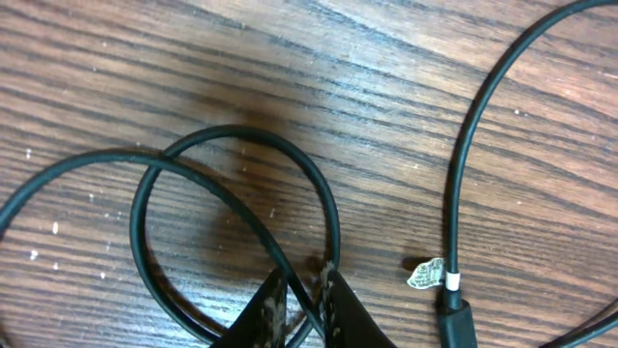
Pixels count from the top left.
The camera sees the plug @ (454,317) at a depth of 0.105 m.
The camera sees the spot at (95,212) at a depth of 0.094 m.
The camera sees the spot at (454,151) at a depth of 0.103 m.
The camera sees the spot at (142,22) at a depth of 0.087 m.
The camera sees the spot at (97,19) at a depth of 0.085 m.
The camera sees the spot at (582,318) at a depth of 0.120 m.
